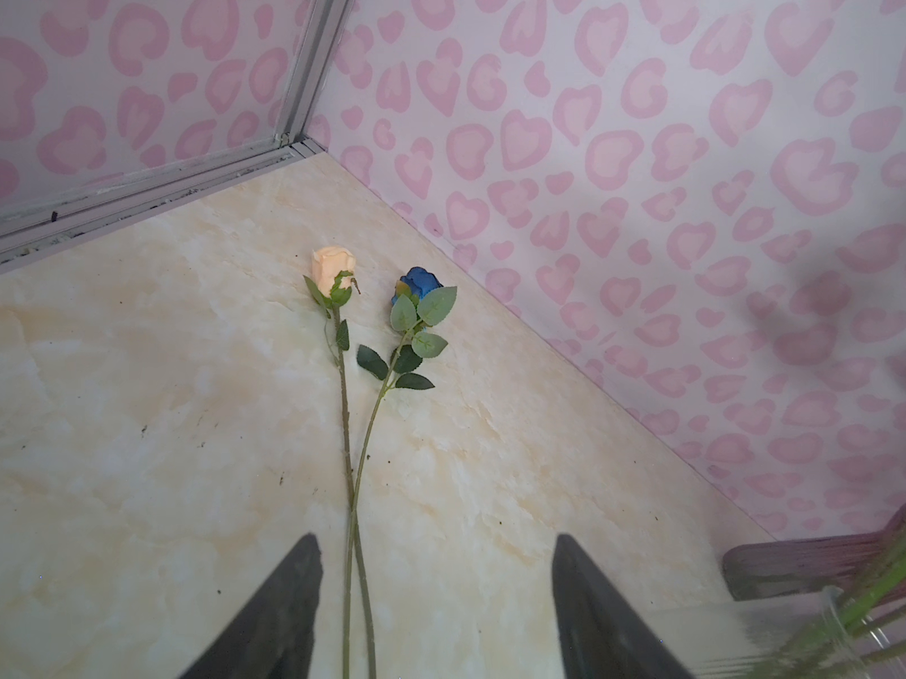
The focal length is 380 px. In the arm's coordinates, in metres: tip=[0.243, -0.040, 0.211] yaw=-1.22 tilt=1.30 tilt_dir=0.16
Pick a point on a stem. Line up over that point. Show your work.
Stem: at (362, 574)
Going straight down, the gripper lands at: (226, 664)
Error right in the picture ≈ 0.076 m
Error up in the picture ≈ 0.052 m
Picture right, in the arm's axes = (cos(yaw), sin(yaw)) = (cos(-1.22), sin(-1.22)) = (0.344, -0.939)
Picture up, in the arm's axes = (-sin(yaw), cos(yaw)) = (0.939, 0.344)
Move = error right × picture right + error up × picture up = 0.076 × (0.344, -0.939) + 0.052 × (0.939, 0.344) = (0.075, -0.053) m
Goal = tip + move = (0.243, -0.040) + (0.075, -0.053) = (0.318, -0.093) m
Length of the move = √(0.075² + (-0.053)²) = 0.092 m
Lined up to begin with (within 0.02 m)? 0.092 ≥ 0.02, so no
